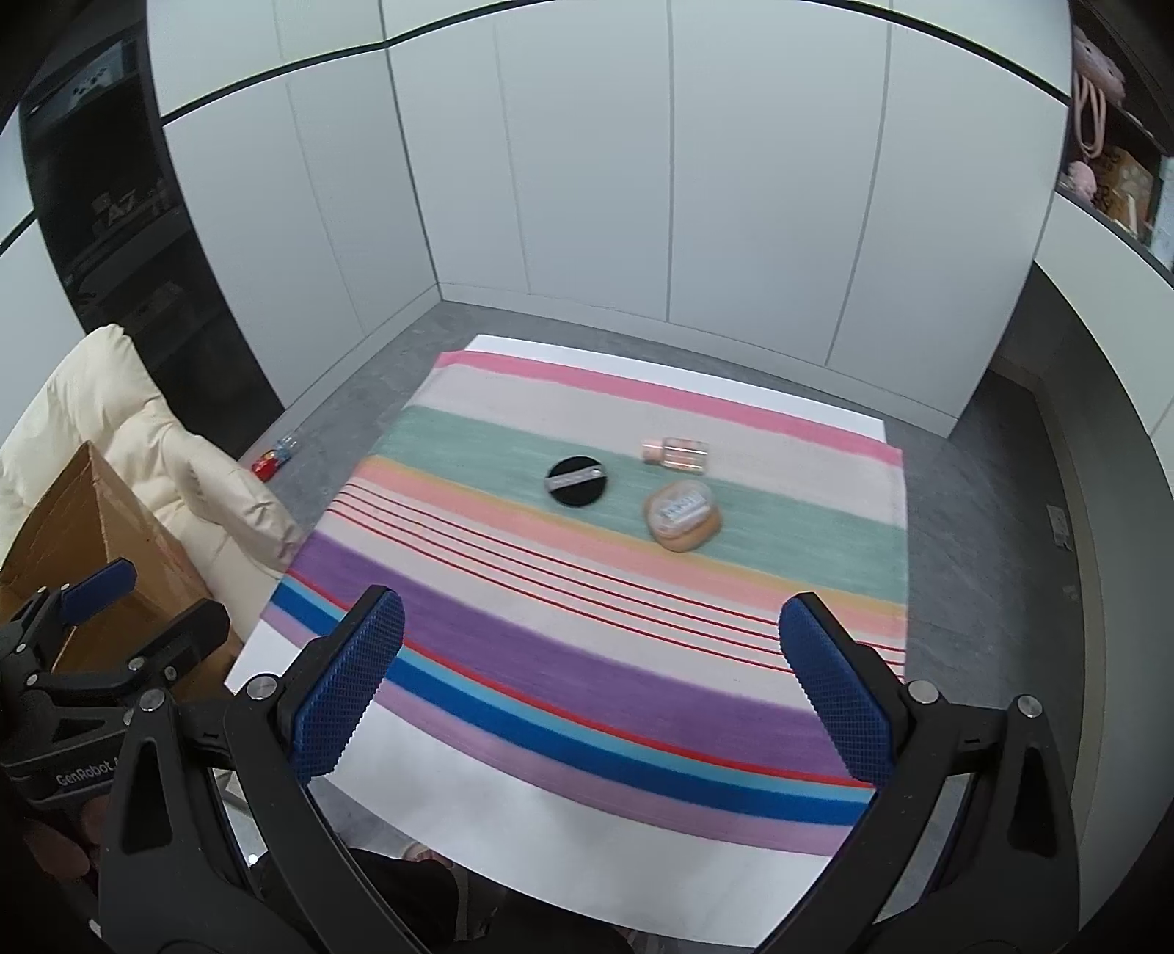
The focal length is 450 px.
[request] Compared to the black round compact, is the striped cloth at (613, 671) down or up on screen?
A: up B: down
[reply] B
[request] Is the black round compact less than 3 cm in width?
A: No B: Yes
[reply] A
